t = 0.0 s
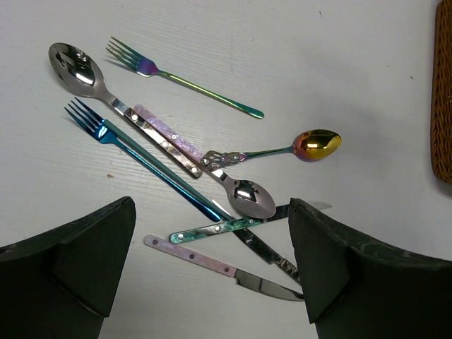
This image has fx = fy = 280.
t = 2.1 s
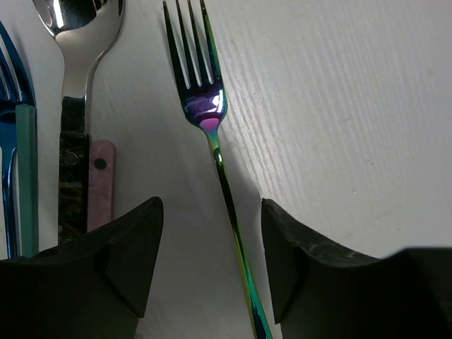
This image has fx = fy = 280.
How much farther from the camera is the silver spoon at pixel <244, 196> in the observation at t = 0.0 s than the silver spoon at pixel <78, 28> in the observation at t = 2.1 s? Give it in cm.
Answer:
21.9 cm
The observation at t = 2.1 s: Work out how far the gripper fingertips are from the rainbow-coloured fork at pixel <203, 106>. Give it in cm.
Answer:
about 5.1 cm
